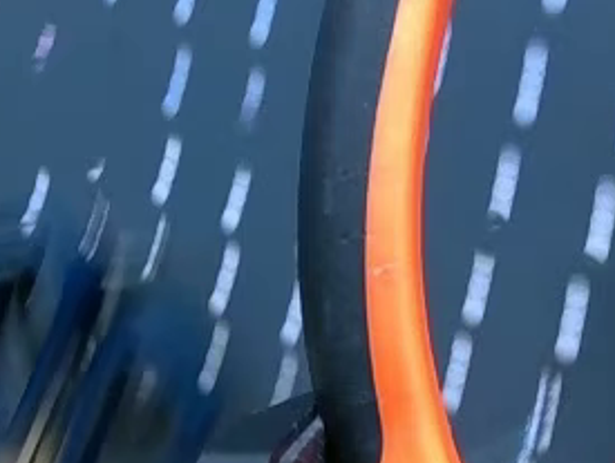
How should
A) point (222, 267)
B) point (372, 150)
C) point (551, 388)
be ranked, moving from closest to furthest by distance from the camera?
point (372, 150), point (551, 388), point (222, 267)

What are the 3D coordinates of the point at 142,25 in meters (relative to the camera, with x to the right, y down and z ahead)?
(-0.035, -0.045, 0.209)

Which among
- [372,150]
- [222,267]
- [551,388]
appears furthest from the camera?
[222,267]

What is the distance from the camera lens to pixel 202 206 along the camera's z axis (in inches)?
7.89

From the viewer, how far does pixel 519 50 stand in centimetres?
16.5

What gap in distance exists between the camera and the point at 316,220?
0.288ft

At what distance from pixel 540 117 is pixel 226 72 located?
2.77 inches

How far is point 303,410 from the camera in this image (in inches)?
3.50

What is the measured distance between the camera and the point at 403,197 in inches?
3.43

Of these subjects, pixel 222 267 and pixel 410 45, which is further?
pixel 222 267

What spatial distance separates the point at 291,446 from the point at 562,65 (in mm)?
105

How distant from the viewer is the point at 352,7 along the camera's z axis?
0.09 metres

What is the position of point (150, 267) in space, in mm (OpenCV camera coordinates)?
(-35, 9, 211)

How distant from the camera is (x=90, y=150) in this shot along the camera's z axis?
0.22 metres

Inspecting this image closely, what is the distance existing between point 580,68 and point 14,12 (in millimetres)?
139

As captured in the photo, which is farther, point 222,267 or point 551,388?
point 222,267

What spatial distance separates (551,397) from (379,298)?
0.09m

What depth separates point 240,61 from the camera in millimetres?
196

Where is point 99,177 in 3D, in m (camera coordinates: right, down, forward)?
(-0.047, -0.012, 0.218)

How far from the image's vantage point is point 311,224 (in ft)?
0.29

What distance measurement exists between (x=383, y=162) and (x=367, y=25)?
1.3 cm

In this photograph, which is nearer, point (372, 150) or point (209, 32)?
point (372, 150)
